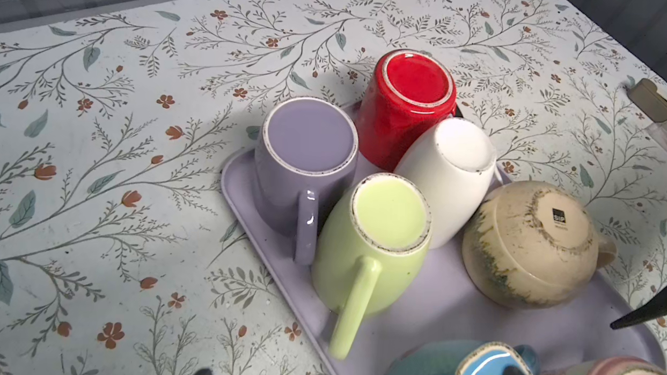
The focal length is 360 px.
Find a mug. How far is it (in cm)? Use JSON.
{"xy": [375, 238], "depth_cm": 22.7}
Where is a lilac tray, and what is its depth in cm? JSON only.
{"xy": [439, 309], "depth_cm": 32.1}
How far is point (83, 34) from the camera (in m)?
0.391
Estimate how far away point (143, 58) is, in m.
0.393
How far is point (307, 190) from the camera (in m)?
0.266
